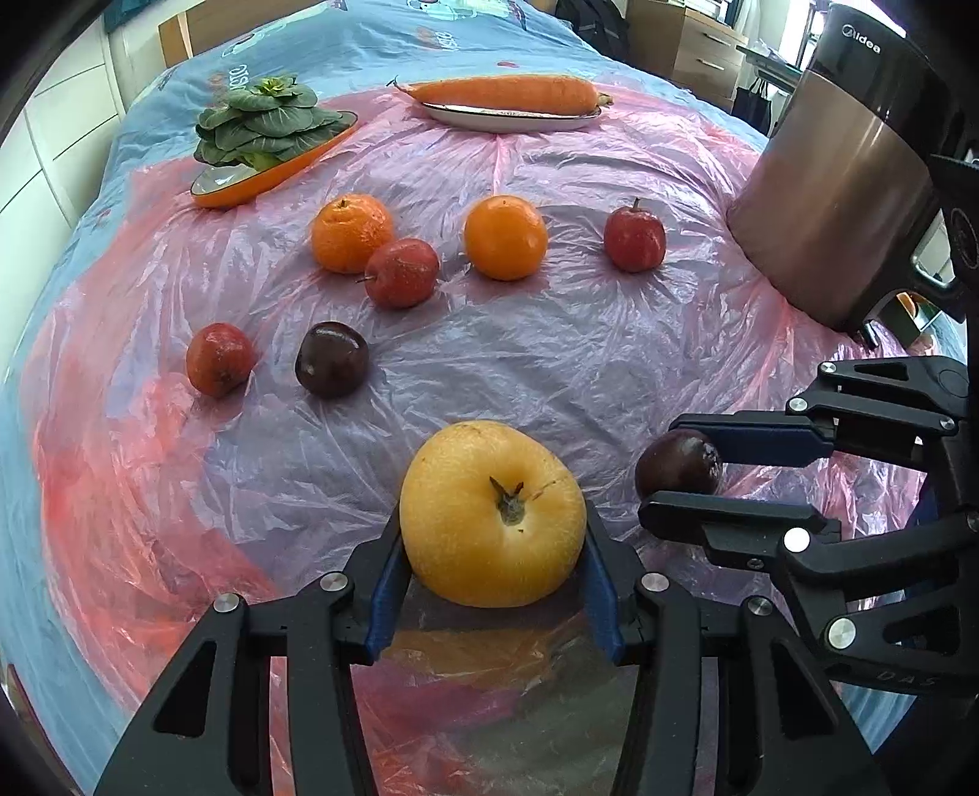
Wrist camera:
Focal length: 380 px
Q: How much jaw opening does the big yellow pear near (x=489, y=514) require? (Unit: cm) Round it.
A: Around 5 cm.
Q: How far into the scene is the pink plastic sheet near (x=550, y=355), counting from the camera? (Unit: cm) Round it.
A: Around 15 cm.
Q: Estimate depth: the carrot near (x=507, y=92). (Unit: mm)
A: Around 258 mm.
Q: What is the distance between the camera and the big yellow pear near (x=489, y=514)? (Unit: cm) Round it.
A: Around 9 cm.
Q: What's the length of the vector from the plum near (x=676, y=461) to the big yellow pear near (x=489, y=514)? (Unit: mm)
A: Around 59 mm.
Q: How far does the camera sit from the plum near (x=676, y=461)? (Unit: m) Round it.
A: Around 0.10 m.
